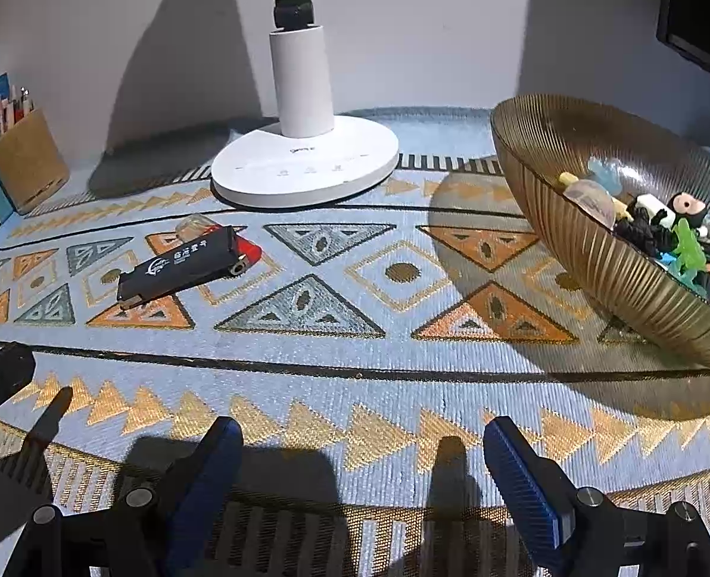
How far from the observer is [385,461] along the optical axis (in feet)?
0.421

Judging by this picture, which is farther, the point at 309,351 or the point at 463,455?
the point at 309,351

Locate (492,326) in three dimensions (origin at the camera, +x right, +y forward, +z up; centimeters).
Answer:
(6.8, 17.1, -1.8)

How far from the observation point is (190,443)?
0.444 feet

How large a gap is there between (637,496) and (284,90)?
35.6 centimetres

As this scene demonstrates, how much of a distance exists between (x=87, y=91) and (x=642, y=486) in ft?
2.041

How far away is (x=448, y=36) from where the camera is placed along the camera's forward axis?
288 millimetres

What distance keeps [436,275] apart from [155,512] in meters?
0.172

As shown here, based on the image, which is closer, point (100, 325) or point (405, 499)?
point (405, 499)

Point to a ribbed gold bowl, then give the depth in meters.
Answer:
(623, 271), 0.109 meters

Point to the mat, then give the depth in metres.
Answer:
[356, 318], 0.180 metres

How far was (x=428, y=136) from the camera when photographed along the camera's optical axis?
0.333 m

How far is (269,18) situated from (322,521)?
405 millimetres

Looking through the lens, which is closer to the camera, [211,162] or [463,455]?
[463,455]

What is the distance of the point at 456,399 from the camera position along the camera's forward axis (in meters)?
0.145

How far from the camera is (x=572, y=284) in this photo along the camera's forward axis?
0.619 ft

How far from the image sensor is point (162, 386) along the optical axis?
0.513 feet

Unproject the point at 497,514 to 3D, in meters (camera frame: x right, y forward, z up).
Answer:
(0.053, 0.109, -0.082)

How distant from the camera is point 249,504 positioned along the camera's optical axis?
117 millimetres
